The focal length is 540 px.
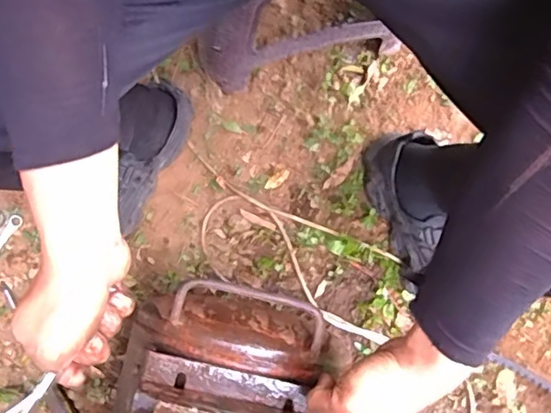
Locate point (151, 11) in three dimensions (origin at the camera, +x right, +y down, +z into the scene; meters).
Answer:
(-0.096, -0.148, 0.400)

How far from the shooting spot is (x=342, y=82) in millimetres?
819

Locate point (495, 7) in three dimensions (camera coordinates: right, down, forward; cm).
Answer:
(14.9, -13.8, 39.4)

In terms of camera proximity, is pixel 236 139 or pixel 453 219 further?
pixel 236 139

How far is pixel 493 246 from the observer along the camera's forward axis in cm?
35.9

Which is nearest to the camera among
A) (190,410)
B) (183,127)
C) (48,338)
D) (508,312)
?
(48,338)

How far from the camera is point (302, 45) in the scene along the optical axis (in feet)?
2.496

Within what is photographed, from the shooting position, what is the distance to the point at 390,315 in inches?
30.30

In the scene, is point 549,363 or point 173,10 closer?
point 173,10

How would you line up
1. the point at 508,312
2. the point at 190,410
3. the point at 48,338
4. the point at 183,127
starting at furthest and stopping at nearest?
the point at 183,127, the point at 190,410, the point at 508,312, the point at 48,338

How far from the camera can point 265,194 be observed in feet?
2.617

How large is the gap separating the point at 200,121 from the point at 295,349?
425 millimetres

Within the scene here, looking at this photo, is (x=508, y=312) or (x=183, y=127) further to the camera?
(x=183, y=127)

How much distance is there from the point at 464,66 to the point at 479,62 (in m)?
0.013

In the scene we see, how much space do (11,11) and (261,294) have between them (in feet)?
0.968

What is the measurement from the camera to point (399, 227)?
73.8 centimetres

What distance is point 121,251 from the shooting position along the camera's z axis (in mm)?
368

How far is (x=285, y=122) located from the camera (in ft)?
2.677

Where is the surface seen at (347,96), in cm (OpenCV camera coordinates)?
(10.2, -16.4, 81.8)

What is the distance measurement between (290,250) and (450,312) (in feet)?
1.357

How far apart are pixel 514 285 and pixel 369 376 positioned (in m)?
0.122

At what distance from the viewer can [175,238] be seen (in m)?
0.779

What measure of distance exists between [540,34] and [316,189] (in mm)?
443
